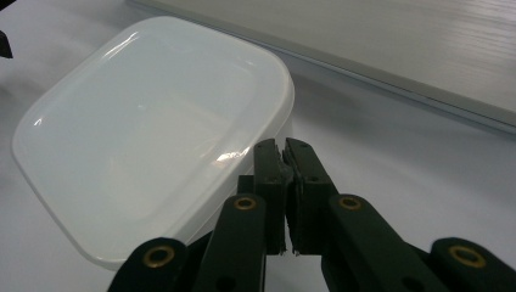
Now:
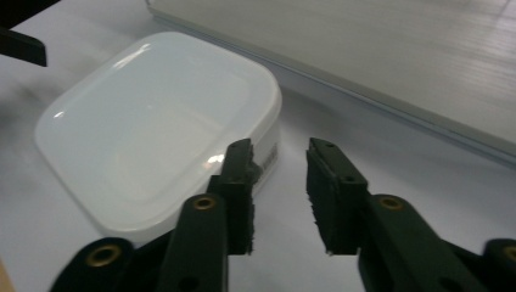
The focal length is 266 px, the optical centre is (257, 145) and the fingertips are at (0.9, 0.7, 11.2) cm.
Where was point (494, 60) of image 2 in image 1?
[475, 19]
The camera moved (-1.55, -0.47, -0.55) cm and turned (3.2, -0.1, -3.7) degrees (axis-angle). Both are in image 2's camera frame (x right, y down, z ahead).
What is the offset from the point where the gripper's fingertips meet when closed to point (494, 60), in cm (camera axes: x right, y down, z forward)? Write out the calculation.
Match in image 1: (475, 19)
Lens distortion: small
Corrected for the turn = (475, 19) rotated by (-3.2, 0.1, 3.7) degrees = (478, 50)
Disparity in x = 478 − 494 = -16 px
Pixels from centre = 478 − 257 = 221 px
Depth = (focal length × move right − pixels from centre × move ahead) / disparity = (266 × (-1.55) − 221 × (-0.55)) / (-16) = (-412.3 − (-121.55)) / (-16) = -290.75 / (-16) = 18.2 cm
Right of the camera ≈ 16.4 cm
Down from the camera ≈ -5.9 cm
Offset = (right, down, depth) − fingertips = (16.4, -5.9, 18.2) − (0.9, 0.7, 11.2) = (15.5, -6.6, 7.0) cm
Between the fingers? no
